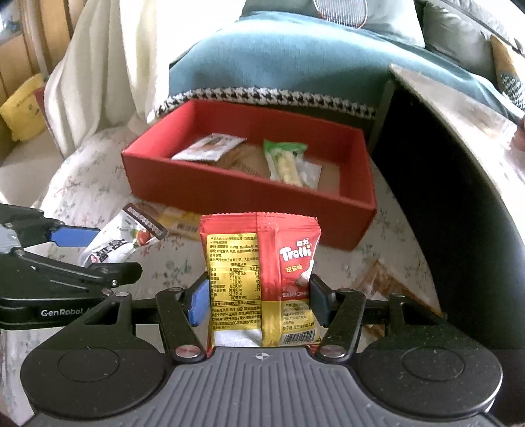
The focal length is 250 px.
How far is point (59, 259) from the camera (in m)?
0.220
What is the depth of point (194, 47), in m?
0.329
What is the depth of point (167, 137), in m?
0.316
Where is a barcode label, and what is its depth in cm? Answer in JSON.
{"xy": [308, 335], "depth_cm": 12.1}
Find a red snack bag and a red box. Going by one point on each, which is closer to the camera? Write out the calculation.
Red snack bag: pixel (245, 246), depth ≈ 13.2 cm
Red box: pixel (188, 186), depth ≈ 24.4 cm
Comparison: 13.2 < 24.4
Answer: red snack bag
